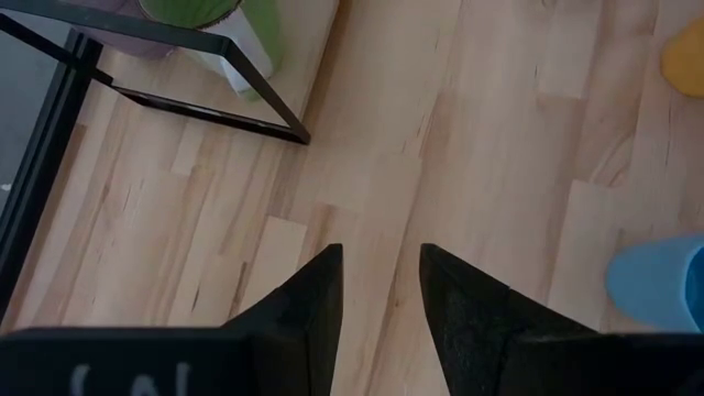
Input: sideways move needed to align with the black-framed rack at 210,105? Round it.
Output: Left: 0.15 m.
Input: What's the approach distance from the fingertips to the black-framed rack at 210,105? Round it.
Output: About 0.25 m.
Input: Operator here: in the gripper camera, should I jog up or down to aim at the black-framed rack at 210,105?
Output: Up.
